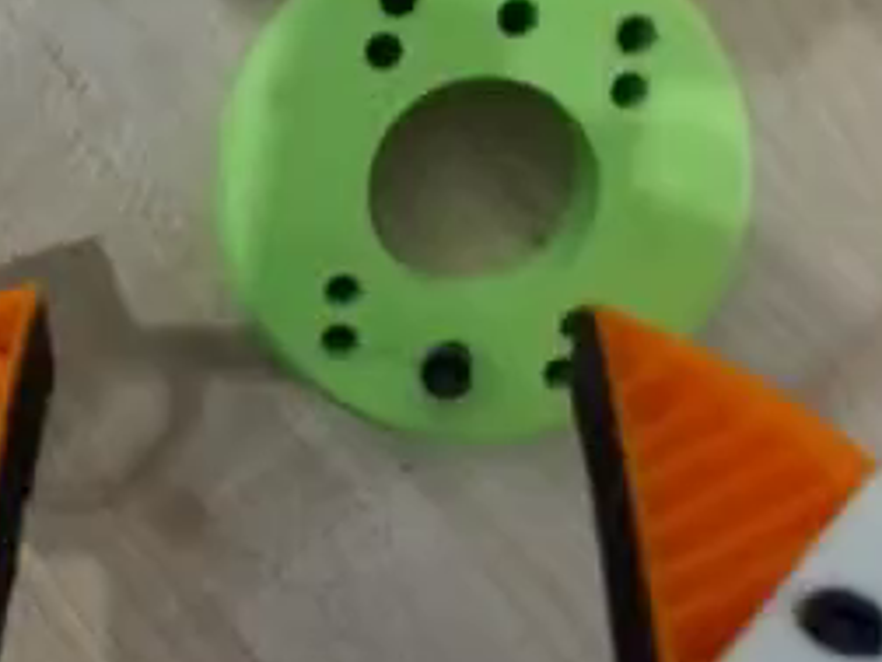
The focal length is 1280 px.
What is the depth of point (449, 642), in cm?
25.1
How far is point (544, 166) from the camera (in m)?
0.229
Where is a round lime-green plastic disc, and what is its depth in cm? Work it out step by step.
Position in the image: (621, 57)
Opposite edges: (259, 328), (699, 10)
Size in pixels = sqrt((699 - 259)^2 + (328 - 10)^2) = 543 px
Actual size ≈ 8.6 cm
Depth = focal length * actual size / size in pixels = 1280 * 8.6 / 543 = 20.3 cm
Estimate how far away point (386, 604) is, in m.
0.249
